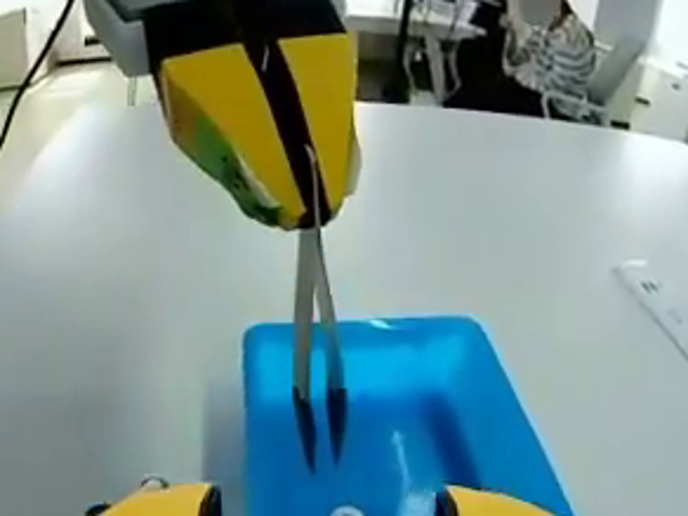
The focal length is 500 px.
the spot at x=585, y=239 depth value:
45.7 centimetres
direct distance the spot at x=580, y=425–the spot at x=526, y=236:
22.2 centimetres
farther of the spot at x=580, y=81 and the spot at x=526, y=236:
the spot at x=580, y=81
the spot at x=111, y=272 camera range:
34.0 centimetres
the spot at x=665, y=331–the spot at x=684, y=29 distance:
488.1 centimetres
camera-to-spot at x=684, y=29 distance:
352.7 centimetres
